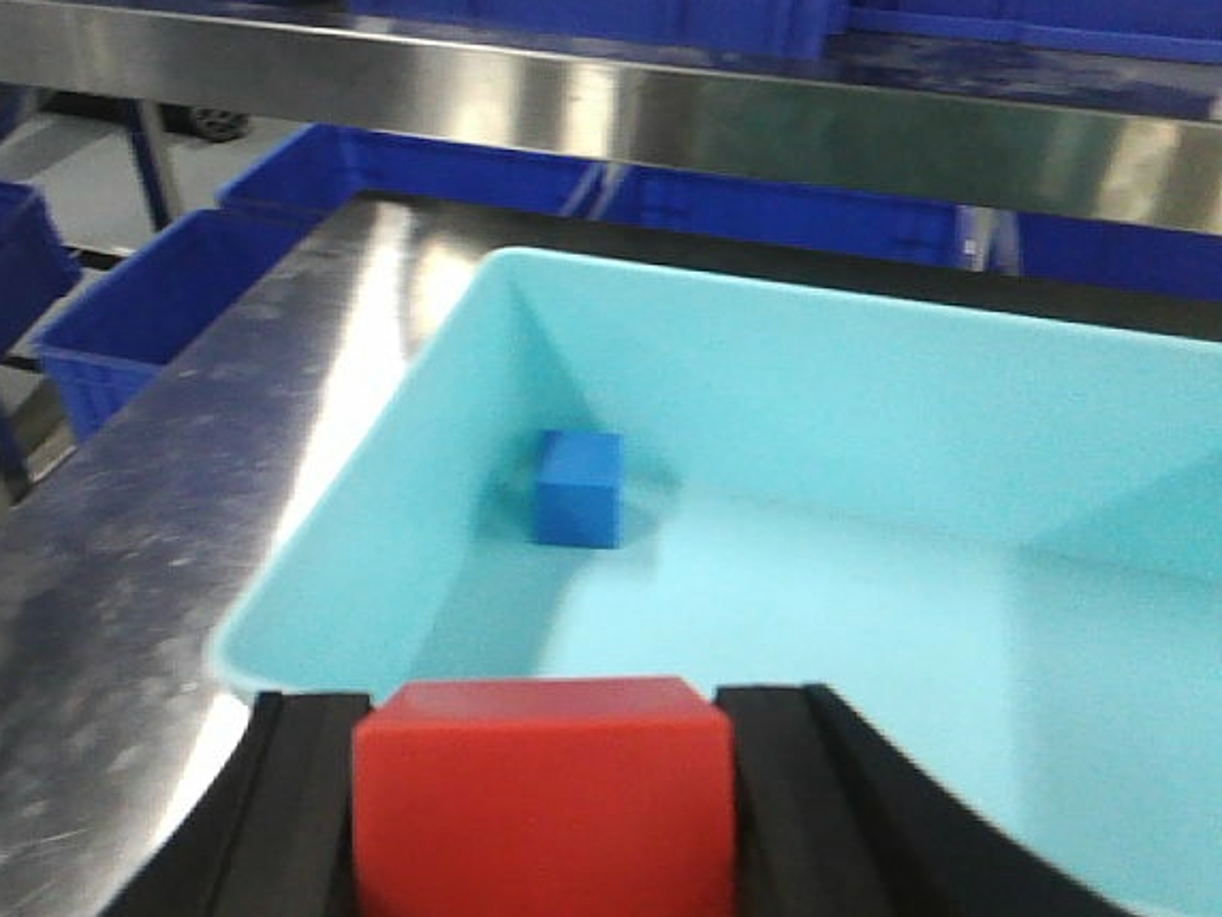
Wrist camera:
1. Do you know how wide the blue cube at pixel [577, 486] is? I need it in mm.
32mm
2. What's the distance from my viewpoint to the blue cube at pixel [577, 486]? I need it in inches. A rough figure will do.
16in
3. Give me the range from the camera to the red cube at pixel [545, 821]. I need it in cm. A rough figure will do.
9cm
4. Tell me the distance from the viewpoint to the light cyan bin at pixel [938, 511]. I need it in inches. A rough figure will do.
17in
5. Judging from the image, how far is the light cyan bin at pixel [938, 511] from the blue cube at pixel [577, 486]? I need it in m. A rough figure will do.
0.15m
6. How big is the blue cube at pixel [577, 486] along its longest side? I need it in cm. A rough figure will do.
5cm
